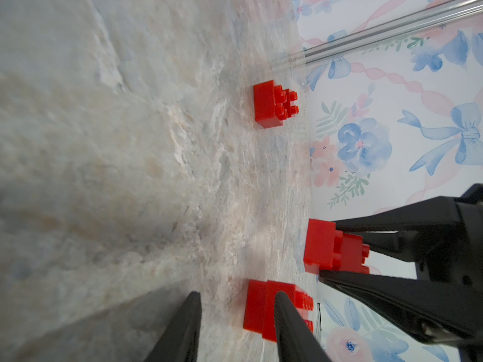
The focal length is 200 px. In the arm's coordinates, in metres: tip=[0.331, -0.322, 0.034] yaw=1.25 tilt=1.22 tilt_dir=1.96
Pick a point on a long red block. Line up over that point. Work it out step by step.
Long red block: pixel (336, 250)
Spot straight below the gripper: (202, 293)
Error right in the image: about 0.079 m
Error up in the image: about 0.015 m
Image right, in the arm's axes = (cos(yaw), sin(yaw)) = (cos(1.25), sin(1.25)) = (0.315, 0.949)
Image up, in the arm's axes = (-sin(yaw), cos(yaw)) = (-0.949, 0.315)
Move = error right * image right + error up * image up = 0.079 * (0.315, 0.949) + 0.015 * (-0.949, 0.315) = (0.011, 0.080) m
Target = tip + move = (0.331, -0.322) + (0.011, 0.080) = (0.342, -0.242) m
Distance to move = sqrt(0.011^2 + 0.080^2) = 0.081 m
Lined up before the move (within 0.02 m)? 0.081 >= 0.02, so no
